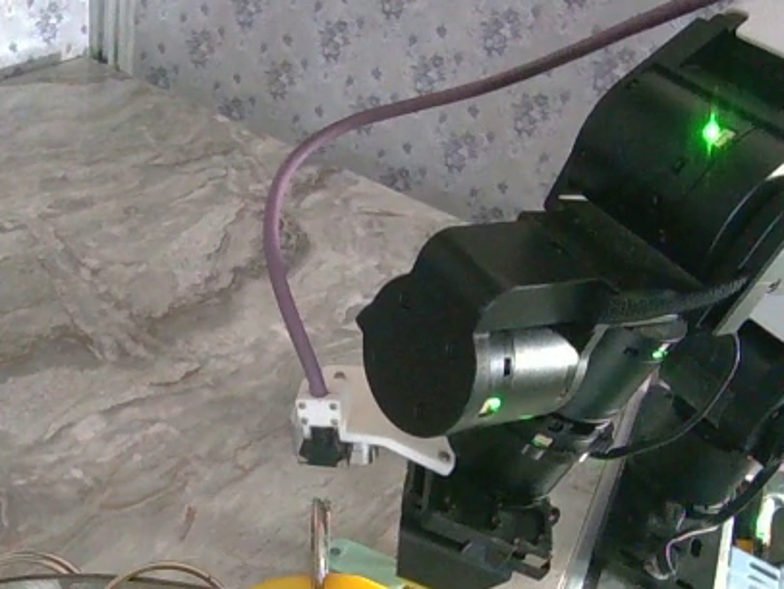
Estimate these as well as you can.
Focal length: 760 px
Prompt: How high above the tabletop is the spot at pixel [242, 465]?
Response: ~0.0 cm

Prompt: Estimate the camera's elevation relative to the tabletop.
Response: ~35.4 cm

